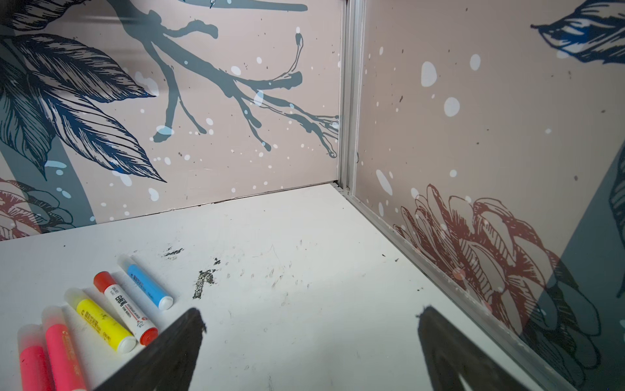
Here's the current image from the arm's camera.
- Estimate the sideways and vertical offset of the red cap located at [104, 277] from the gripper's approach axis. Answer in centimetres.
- left by 26.4 centimetres; down by 13.1 centimetres
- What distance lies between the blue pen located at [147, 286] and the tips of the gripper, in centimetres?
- 27.4 centimetres
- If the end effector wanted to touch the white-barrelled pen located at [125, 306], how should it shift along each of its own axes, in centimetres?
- left by 20.5 centimetres; down by 12.9 centimetres; forward by 10.5 centimetres
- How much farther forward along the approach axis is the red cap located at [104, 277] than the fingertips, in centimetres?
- 14.7 centimetres
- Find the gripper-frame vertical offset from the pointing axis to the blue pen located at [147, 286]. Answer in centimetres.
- down by 13.1 centimetres
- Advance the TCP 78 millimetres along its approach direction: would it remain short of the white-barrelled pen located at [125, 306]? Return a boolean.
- true
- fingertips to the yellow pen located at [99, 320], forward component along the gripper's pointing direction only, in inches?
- 3.5 inches
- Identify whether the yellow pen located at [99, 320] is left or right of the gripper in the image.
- left
